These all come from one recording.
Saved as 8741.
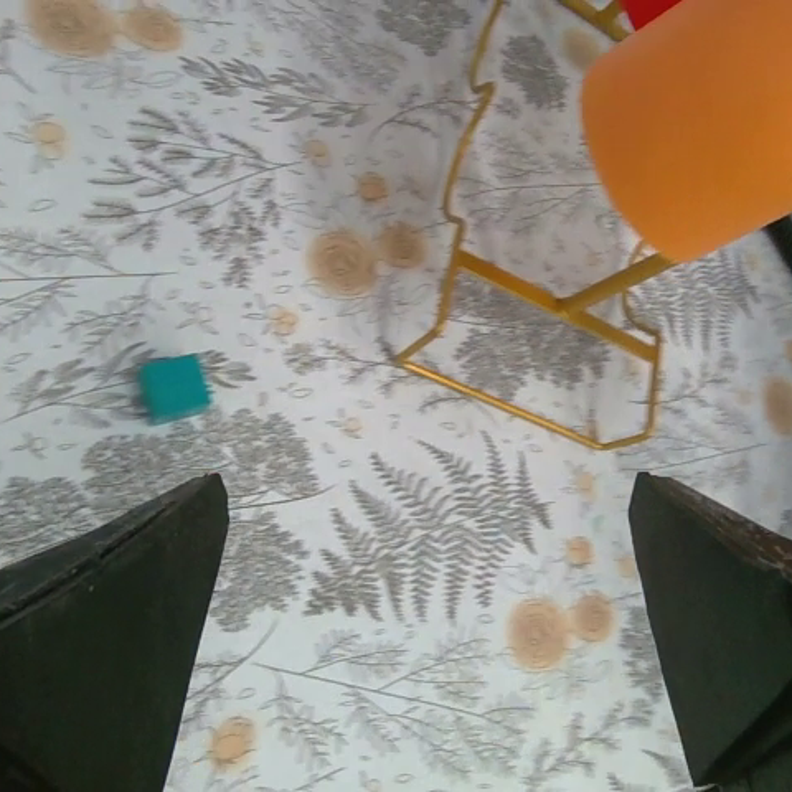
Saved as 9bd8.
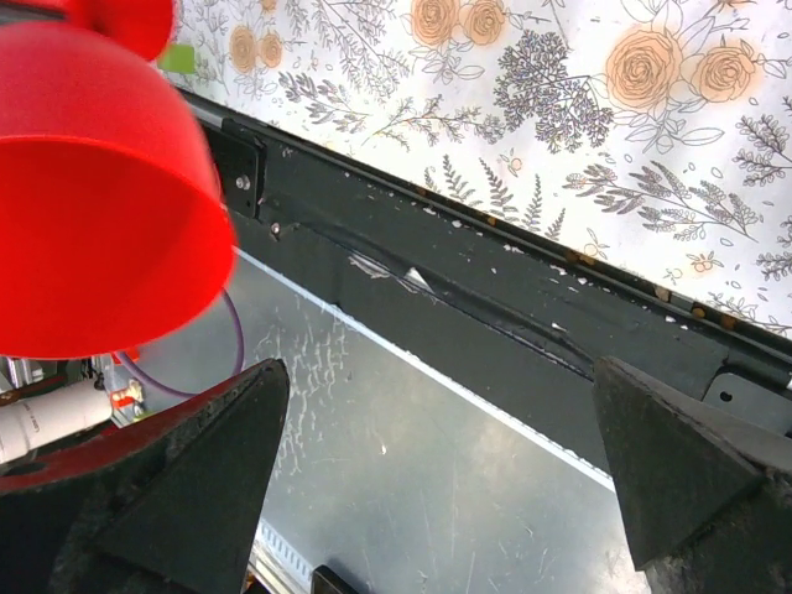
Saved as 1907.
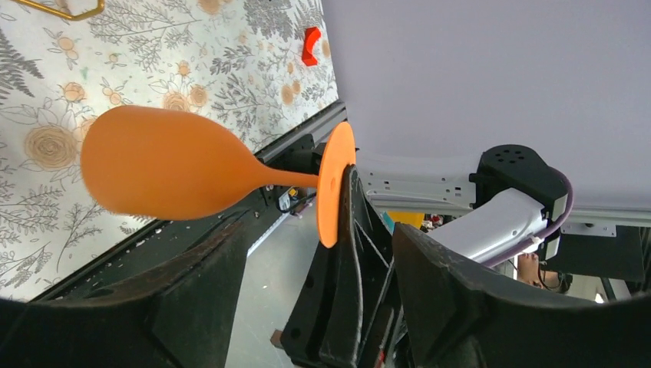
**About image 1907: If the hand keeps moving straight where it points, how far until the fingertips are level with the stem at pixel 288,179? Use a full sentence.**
The forward distance from the fingertips along the tool axis to the stem at pixel 288,179 is 5.5 centimetres.

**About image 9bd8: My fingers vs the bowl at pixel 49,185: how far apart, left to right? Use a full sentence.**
Laterally, the bowl at pixel 49,185 lies away from the gripper tips by 12.5 centimetres left.

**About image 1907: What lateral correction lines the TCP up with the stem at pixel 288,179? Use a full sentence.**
Measured left/right from the fingertips, the stem at pixel 288,179 sits 2.2 centimetres left.

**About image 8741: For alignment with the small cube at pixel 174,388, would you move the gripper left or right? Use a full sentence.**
To reach the small cube at pixel 174,388, the hand has to go left.

